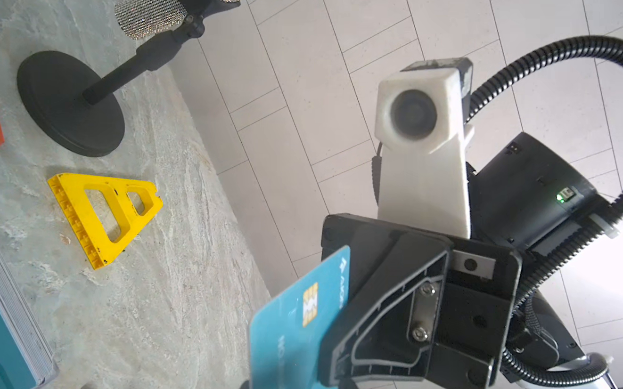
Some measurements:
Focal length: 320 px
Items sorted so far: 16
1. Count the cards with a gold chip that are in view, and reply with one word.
One
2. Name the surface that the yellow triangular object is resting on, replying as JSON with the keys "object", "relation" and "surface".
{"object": "yellow triangular object", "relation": "on", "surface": "grey marbled surface"}
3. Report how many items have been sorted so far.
16 items sorted
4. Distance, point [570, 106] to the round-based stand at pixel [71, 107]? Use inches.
29.2 inches
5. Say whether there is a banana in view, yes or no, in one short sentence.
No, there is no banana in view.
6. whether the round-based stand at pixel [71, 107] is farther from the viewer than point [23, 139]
yes
